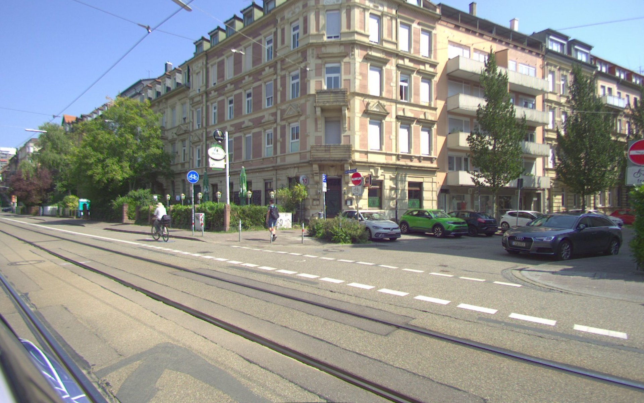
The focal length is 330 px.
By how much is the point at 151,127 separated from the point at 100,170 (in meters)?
6.53

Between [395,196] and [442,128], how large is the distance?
7.00m

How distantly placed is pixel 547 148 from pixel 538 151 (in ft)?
4.70

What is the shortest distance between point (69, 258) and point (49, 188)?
6613cm

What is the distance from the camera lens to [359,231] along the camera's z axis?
46.7 feet

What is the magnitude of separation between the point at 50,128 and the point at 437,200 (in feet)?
178

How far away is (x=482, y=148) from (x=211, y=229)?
18.6 meters

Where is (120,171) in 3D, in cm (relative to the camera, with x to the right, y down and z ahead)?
(-1699, -239, 2893)

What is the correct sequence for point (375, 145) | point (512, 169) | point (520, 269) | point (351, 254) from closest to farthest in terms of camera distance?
point (520, 269)
point (351, 254)
point (512, 169)
point (375, 145)

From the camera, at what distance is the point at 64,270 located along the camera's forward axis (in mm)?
7901

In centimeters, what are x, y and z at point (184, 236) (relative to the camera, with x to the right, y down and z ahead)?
(-677, 177, 1712)

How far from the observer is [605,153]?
24.7 meters

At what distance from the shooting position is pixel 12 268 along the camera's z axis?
8.35 meters

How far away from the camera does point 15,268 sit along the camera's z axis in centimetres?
826

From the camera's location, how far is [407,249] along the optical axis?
12.7 m

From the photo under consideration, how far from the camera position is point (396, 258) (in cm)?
1035

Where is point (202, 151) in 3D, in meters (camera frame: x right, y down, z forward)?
(-10.91, -4.53, 31.84)

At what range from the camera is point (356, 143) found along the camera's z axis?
2189cm

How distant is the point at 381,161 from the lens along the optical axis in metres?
22.6

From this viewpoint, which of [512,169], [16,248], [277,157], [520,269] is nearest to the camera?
[520,269]

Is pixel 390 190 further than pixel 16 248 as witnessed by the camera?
Yes

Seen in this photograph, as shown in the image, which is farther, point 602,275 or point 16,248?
point 16,248

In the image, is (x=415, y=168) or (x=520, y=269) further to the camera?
(x=415, y=168)
